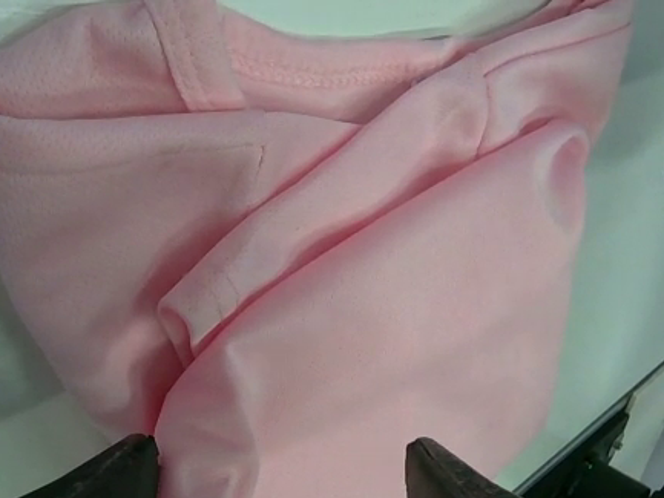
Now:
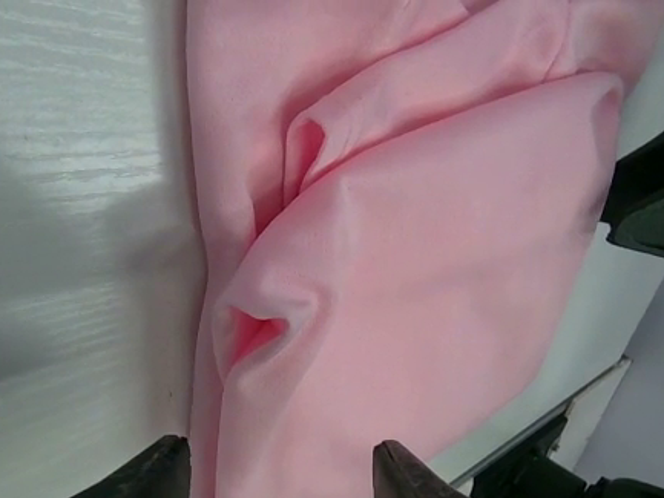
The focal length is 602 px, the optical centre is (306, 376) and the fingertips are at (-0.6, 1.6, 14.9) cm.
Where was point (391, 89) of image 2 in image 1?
[274, 233]
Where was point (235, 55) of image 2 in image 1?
[61, 282]
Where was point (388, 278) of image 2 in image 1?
[319, 410]
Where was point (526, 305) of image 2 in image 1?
[502, 379]
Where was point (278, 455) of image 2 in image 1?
out of view
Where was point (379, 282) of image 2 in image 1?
[309, 418]
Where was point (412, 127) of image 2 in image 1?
[314, 255]
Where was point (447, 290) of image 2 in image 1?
[398, 394]
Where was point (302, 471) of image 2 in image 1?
out of view
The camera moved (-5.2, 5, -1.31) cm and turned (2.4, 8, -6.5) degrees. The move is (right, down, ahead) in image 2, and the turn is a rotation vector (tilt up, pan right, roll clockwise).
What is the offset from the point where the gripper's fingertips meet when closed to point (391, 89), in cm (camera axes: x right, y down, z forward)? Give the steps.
In image 1: (274, 233)
Lens distortion: small
Corrected for the turn = (274, 233) rotated by (-2.4, -8, 6.5) degrees = (205, 250)
Shift in x = 205 - 391 = -186 px
Pixels from centre = 205 - 306 = -101 px
Depth = (focal length × move right - pixels from centre × move ahead) / shift = (602 × (-5.2) - (-101) × (-1.31)) / (-186) = (-3130.4 - 132.31) / (-186) = -3262.71 / (-186) = 17.5 cm
Right of the camera = (x - centre x) × depth / focal length = (391 - 306) × 17.5 / 602 = 2.5 cm
Down from the camera = (y - centre y) × depth / focal length = (89 - 376) × 17.5 / 602 = -8.3 cm
From the fingertips = (right, down, depth) - fingertips = (2.5, -8.3, 17.5) - (-0.6, 1.6, 14.9) = (3.1, -9.9, 2.6) cm
Between the fingers? no
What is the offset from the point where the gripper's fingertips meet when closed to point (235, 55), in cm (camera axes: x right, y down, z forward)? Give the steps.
In image 1: (61, 282)
Lens distortion: small
Corrected for the turn = (61, 282) rotated by (-2.4, -8, 6.5) degrees = (-29, 268)
Shift in x = -29 - 235 = -264 px
Pixels from centre = -29 - 306 = -335 px
Depth = (focal length × move right - pixels from centre × move ahead) / shift = (602 × (-5.2) - (-335) × (-1.31)) / (-264) = (-3130.4 - 438.85) / (-264) = -3569.25 / (-264) = 13.5 cm
Right of the camera = (x - centre x) × depth / focal length = (235 - 306) × 13.5 / 602 = -1.6 cm
Down from the camera = (y - centre y) × depth / focal length = (55 - 376) × 13.5 / 602 = -7.2 cm
From the fingertips = (right, down, depth) - fingertips = (-1.6, -7.2, 13.5) - (-0.6, 1.6, 14.9) = (-1.0, -8.8, -1.4) cm
Between the fingers? no
